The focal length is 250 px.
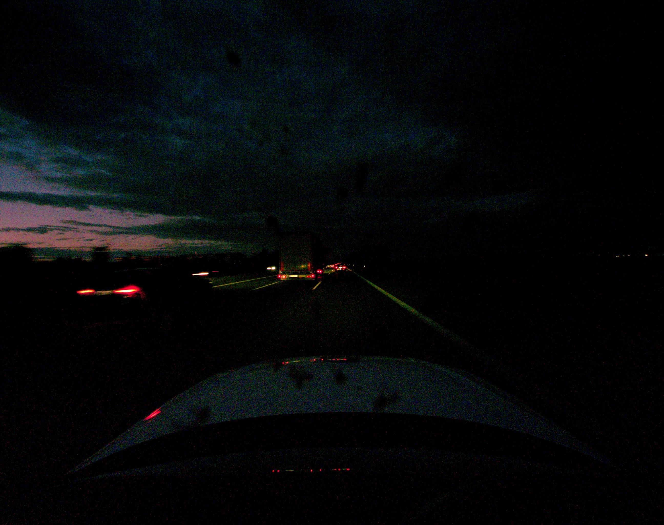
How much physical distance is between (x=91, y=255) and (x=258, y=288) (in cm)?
3122

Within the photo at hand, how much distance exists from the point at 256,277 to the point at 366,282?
1414 cm

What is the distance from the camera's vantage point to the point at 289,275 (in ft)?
58.2

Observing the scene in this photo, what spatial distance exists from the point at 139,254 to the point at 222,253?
28558 mm

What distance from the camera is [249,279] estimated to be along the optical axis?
25.4m

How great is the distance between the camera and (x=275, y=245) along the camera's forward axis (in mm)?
17406

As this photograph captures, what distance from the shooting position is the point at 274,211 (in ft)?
56.6

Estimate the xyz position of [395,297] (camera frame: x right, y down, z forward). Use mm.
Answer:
(2508, 1533, 10560)

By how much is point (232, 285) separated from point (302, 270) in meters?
5.17

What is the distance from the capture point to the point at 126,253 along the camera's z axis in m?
40.1

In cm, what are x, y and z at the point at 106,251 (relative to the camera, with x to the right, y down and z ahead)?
(-2965, -125, 3198)

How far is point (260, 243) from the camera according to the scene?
1747cm

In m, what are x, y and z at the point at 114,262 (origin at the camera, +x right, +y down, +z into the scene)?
(-33.69, 0.18, 37.67)

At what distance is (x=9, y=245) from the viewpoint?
85.0 feet

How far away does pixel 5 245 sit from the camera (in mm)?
25590

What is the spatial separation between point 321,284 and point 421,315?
11.6 metres

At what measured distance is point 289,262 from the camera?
1762 cm
